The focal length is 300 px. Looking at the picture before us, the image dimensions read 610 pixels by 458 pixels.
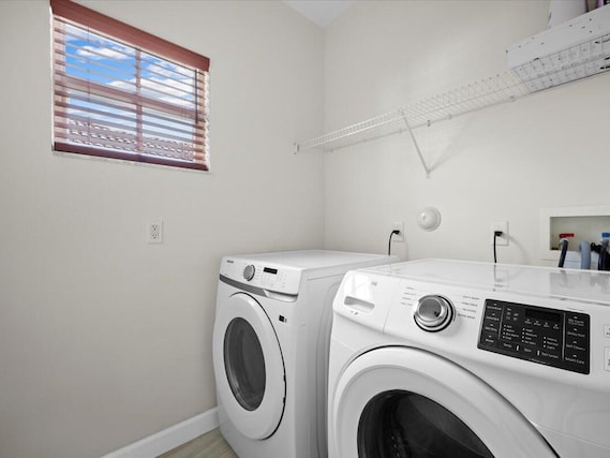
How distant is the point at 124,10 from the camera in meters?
1.45

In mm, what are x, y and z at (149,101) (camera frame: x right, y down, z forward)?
(-796, -655, 1564)

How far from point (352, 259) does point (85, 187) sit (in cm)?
126

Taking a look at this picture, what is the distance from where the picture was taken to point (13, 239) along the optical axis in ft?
3.98

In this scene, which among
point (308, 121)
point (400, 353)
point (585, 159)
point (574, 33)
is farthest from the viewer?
point (308, 121)

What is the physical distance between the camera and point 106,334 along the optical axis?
4.65 ft

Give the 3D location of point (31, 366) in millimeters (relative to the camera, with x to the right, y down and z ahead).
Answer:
(-1105, 556, 1248)

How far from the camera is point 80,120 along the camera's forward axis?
137 cm

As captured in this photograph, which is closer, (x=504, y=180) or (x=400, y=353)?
(x=400, y=353)

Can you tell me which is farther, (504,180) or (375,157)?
(375,157)

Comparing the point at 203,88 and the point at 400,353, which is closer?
the point at 400,353

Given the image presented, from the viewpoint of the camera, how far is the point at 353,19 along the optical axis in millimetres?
2071

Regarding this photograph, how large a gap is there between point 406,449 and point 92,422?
4.51ft

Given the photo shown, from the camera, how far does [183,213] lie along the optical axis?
5.34ft

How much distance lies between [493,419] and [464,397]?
0.06m

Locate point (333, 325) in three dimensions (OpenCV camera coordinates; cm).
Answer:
(9, 30, 92)

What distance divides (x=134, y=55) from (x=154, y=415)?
1.81 meters

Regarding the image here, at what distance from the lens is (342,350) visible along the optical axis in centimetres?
87

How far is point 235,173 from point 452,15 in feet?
4.71

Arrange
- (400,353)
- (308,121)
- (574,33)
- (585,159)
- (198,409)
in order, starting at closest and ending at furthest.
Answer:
(400,353) → (574,33) → (585,159) → (198,409) → (308,121)

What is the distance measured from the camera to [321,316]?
1.18 meters

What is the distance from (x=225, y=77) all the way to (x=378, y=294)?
5.22 ft

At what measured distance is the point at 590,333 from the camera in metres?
0.51
